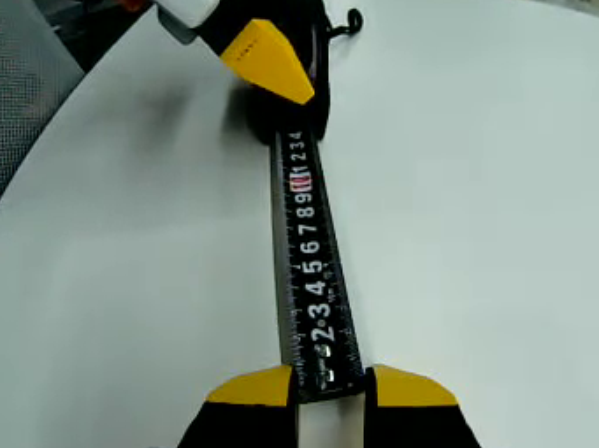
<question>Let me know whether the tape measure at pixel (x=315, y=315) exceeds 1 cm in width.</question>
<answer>Yes</answer>
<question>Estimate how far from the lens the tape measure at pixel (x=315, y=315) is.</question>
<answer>The tape measure at pixel (x=315, y=315) has a depth from the camera of 0.124 m.</answer>
